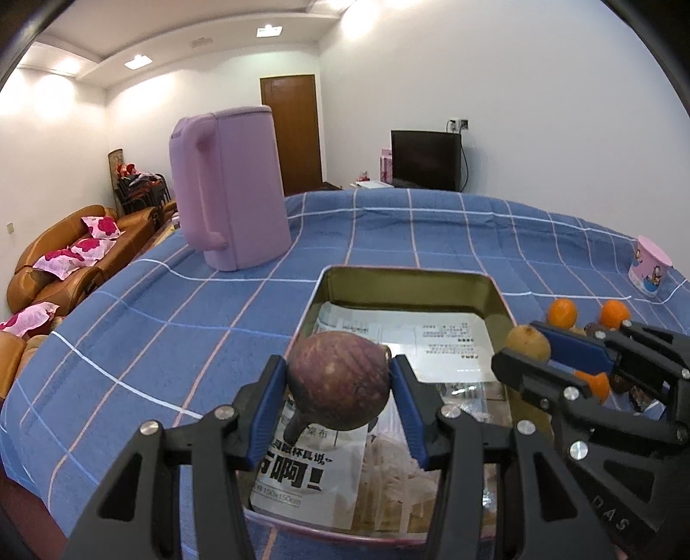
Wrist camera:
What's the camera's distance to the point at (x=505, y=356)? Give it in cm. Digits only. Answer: 10.2
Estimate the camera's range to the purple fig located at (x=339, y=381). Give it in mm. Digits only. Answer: 98
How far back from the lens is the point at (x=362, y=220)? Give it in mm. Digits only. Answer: 402
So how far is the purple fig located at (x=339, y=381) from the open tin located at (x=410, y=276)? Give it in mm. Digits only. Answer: 148
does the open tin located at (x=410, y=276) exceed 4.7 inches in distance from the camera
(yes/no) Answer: yes
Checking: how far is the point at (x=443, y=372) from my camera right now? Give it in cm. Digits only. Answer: 18.0
